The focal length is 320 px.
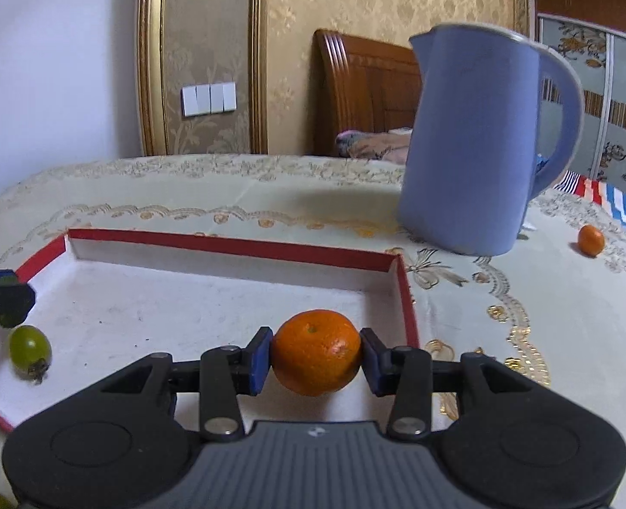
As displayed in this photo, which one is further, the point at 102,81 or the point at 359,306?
the point at 102,81

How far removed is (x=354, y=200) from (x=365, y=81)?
0.948 meters

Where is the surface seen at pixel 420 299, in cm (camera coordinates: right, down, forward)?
(8.3, 3.5, 23.7)

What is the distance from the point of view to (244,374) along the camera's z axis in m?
0.092

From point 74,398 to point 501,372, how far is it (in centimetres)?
11.0

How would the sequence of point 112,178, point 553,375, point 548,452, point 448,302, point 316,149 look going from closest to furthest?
point 548,452 → point 553,375 → point 448,302 → point 112,178 → point 316,149

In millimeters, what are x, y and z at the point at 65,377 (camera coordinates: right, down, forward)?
(-164, 81, 153)

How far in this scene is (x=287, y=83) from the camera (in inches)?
40.61

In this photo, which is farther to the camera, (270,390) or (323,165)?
(323,165)

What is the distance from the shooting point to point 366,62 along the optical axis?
1.092 metres

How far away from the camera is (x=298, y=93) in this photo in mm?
1074

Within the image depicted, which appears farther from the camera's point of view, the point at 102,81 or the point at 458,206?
the point at 102,81

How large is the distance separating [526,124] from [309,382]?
0.985 feet

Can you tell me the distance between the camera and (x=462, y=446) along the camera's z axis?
47 millimetres

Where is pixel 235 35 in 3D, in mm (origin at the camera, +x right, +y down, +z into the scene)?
(-242, -682, 810)

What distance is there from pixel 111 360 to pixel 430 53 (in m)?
0.380

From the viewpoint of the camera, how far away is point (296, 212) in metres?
0.368

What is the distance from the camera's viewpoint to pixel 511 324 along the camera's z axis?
0.209 metres

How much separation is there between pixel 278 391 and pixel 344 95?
3.651 feet

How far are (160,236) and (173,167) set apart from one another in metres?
0.343

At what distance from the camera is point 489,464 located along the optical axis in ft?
0.133

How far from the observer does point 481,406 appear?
5.7 centimetres

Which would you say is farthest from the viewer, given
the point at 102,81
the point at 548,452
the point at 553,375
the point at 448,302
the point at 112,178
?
the point at 102,81
